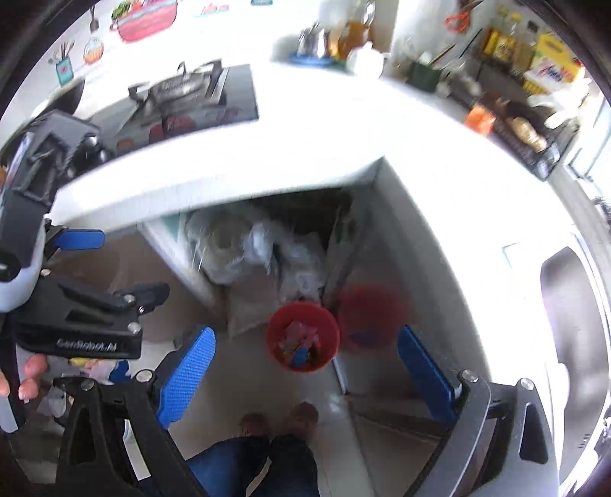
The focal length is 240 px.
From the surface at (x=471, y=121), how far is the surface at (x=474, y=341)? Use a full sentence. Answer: The straight-line distance between the surface at (x=471, y=121) and the surface at (x=474, y=341) is 44 cm.
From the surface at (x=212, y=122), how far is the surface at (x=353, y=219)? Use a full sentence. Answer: The straight-line distance between the surface at (x=212, y=122) and the surface at (x=353, y=219) is 27 cm.
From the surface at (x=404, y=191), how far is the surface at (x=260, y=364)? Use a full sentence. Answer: The straight-line distance between the surface at (x=404, y=191) and the surface at (x=260, y=364) is 83 cm.
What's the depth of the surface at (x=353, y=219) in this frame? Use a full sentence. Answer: The z-distance from the camera to the surface at (x=353, y=219) is 38 cm.
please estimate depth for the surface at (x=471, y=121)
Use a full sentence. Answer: Along the camera's viewing axis, the surface at (x=471, y=121) is 33 cm out.
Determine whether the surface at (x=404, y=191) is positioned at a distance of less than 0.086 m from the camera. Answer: no
